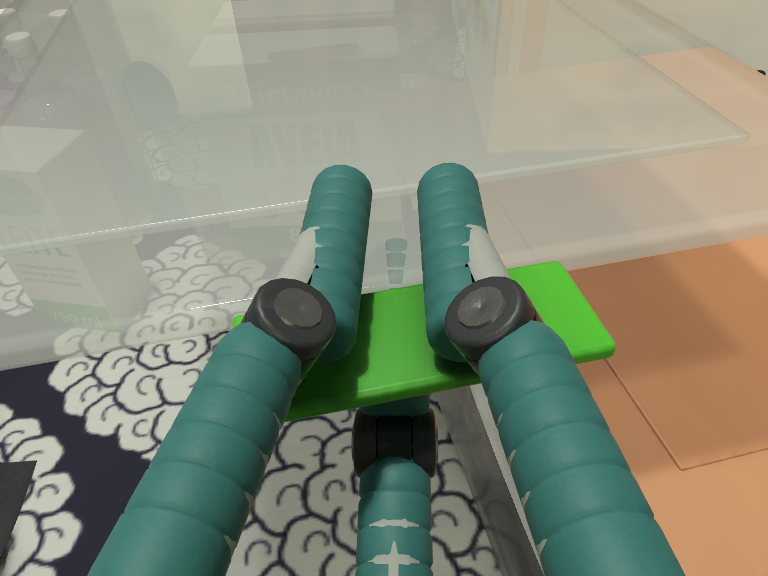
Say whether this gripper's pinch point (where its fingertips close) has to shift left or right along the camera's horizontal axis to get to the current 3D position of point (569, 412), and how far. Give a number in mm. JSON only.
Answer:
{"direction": "right", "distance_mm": 21}

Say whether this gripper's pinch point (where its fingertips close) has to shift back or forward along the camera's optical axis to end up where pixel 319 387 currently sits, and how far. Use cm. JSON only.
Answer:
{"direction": "back", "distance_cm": 2.9}

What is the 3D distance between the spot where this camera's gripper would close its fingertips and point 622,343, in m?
0.114

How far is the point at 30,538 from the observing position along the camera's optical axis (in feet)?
1.229

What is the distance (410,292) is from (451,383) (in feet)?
0.076

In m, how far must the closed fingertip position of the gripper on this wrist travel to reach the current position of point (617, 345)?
0.112

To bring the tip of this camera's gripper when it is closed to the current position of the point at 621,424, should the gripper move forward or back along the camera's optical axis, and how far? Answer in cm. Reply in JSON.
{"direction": "forward", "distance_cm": 5.0}

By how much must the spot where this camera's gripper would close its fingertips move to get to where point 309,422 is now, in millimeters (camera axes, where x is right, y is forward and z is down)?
(-58, 301, 111)

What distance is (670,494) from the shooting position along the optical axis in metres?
0.162

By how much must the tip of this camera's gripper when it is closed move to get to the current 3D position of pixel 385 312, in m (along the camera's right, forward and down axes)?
(-0.002, -0.016, 0.015)

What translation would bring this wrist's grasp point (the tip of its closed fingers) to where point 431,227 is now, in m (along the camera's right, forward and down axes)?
(0.007, -0.016, -0.001)

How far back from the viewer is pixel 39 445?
1.398ft

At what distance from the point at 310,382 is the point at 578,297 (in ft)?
0.181

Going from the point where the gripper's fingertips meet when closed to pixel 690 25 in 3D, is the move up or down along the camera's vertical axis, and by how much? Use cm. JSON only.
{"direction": "up", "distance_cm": 18.4}

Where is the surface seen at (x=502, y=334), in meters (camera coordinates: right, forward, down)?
(0.017, 0.084, 0.007)

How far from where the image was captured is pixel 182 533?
62mm

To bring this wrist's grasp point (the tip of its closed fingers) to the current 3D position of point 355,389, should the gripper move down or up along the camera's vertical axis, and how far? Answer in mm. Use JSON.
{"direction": "down", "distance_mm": 28}

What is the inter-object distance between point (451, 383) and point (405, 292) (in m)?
0.024

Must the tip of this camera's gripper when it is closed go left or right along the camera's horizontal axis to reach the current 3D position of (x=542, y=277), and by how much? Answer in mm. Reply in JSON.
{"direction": "right", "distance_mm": 30}

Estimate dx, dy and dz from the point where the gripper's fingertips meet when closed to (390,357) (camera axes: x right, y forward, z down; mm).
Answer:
(-1, -25, 23)
